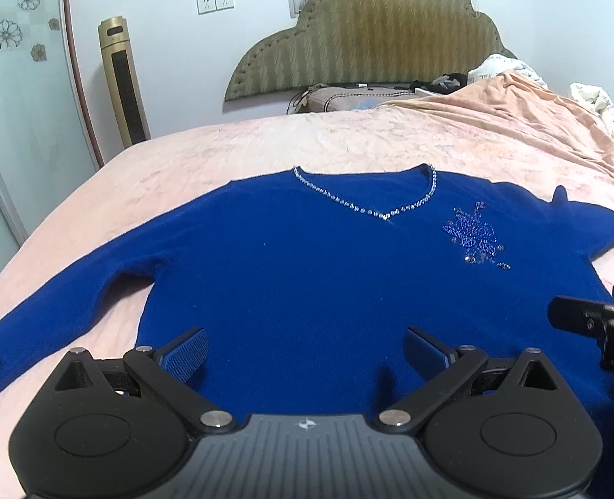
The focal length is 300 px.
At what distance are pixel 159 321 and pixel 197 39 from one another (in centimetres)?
141.4

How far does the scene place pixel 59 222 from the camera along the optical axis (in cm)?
37.0

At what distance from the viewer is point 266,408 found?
5.77 inches

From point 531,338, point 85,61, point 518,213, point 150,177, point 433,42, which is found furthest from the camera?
point 433,42

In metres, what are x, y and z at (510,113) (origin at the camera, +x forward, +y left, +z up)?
(0.586, -0.514, 0.346)

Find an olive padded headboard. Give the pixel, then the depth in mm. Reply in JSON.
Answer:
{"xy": [371, 39], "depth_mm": 1239}

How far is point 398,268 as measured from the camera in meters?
0.23

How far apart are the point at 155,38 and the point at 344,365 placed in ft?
5.03

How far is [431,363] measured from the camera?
10.3cm

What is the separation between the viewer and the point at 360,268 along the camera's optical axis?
0.23m

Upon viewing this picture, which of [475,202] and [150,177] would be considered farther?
[150,177]

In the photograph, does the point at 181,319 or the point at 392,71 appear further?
the point at 392,71

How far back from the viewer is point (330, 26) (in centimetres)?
116.6

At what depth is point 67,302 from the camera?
21.2 centimetres

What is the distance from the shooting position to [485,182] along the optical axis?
344 mm

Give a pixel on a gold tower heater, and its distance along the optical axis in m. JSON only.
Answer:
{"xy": [125, 80], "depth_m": 0.913}

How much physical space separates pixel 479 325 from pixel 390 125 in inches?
20.13

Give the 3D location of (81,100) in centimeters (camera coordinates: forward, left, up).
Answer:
(103.0, 108.1, 72.8)

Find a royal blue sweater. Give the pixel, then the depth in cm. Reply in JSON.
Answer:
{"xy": [302, 279], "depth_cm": 22.8}

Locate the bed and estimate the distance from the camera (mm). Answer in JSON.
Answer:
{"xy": [237, 149], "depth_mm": 517}

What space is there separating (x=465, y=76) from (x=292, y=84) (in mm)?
794

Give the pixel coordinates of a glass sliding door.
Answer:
[26, 108]
